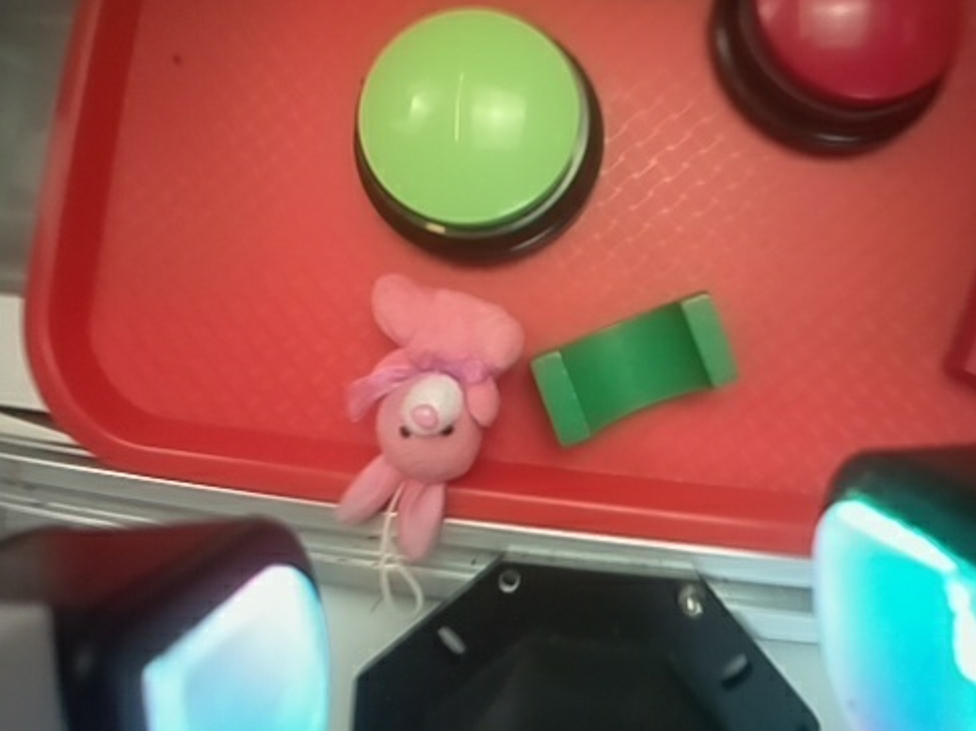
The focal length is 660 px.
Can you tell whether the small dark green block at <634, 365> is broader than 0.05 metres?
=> no
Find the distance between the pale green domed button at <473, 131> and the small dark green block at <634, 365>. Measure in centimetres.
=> around 9.0 centimetres
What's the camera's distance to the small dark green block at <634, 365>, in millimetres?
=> around 217 millimetres
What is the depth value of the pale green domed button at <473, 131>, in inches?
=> around 8.0 inches
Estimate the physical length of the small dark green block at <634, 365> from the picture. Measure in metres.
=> around 0.060 metres
